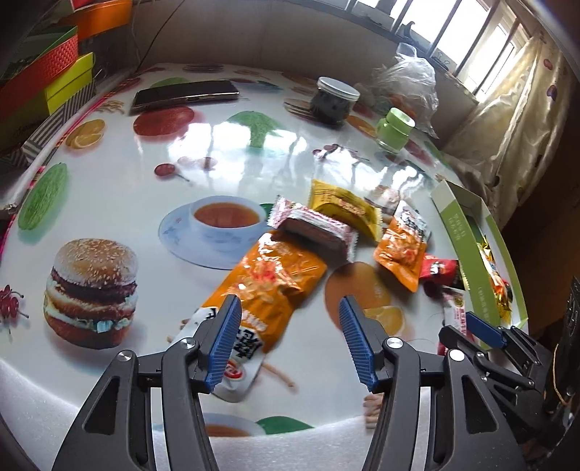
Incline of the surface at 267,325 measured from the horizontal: 17 deg
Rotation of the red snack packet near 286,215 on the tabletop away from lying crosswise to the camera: 17 deg
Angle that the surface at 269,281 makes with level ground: 5 deg
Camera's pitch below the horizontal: 53 deg
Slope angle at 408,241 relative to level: 3 deg
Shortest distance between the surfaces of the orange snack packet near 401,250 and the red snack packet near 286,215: 2.0 centimetres
